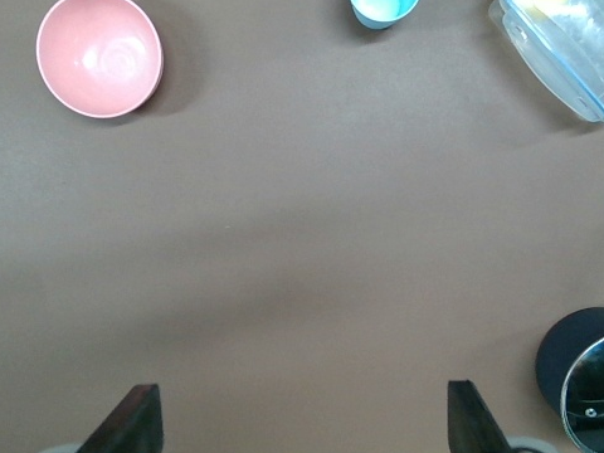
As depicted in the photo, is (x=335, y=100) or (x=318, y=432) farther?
(x=318, y=432)

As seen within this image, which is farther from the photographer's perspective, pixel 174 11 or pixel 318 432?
pixel 318 432

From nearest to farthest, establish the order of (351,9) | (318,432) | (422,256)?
(351,9), (422,256), (318,432)

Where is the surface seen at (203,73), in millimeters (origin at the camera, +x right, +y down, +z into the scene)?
(-116, -181, 581)

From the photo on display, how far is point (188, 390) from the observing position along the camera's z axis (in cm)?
65.2

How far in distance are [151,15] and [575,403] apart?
0.69 meters

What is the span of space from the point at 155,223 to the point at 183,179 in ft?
0.21

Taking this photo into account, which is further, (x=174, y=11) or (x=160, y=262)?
(x=160, y=262)

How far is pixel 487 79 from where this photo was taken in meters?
0.56

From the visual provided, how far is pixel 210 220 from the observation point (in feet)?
2.00

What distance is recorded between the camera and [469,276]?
1.980ft

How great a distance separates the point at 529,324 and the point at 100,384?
0.56 metres

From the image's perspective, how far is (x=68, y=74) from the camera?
565 mm

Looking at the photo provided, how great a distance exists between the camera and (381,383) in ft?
2.08

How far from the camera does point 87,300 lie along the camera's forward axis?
2.095 feet

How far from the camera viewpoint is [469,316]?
0.61m

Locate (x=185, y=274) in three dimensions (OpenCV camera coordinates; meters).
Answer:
(-0.145, 0.060, 0.625)

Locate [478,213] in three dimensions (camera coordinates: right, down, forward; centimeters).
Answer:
(21.9, -1.6, 58.9)

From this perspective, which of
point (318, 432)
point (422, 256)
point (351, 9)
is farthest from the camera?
point (318, 432)

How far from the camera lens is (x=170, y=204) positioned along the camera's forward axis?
61.0cm

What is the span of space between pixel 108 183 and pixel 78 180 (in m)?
0.04

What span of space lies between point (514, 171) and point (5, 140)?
619 mm

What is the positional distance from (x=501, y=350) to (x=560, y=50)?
37.1cm
